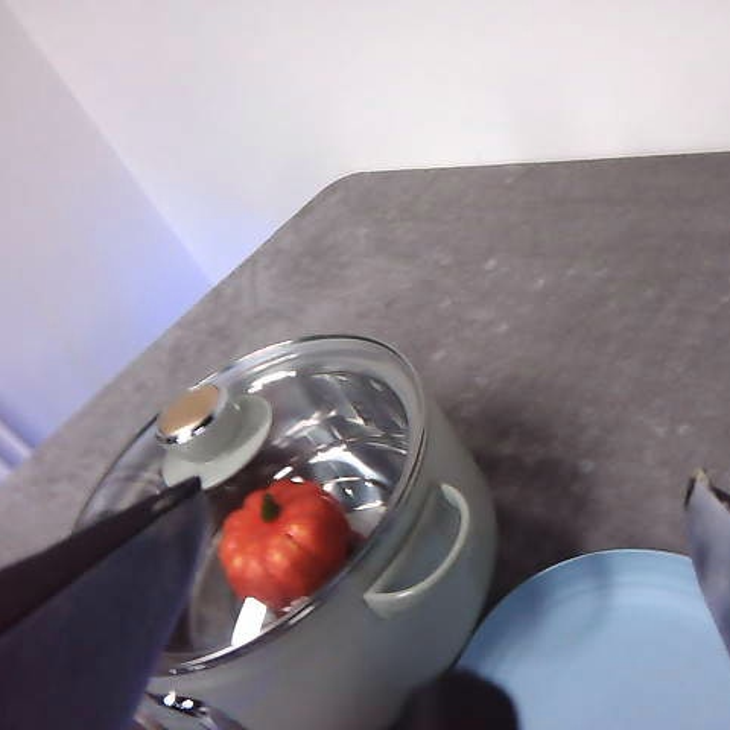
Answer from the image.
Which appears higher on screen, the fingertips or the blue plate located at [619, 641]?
the fingertips

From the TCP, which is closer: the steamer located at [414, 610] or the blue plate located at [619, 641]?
the steamer

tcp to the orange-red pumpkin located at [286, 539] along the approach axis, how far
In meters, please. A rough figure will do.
0.23m

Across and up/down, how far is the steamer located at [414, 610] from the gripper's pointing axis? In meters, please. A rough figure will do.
0.02m left and 0.18m down

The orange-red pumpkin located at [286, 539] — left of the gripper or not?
yes

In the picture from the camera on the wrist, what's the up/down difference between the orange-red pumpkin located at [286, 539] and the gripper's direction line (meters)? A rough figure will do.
0.17m down

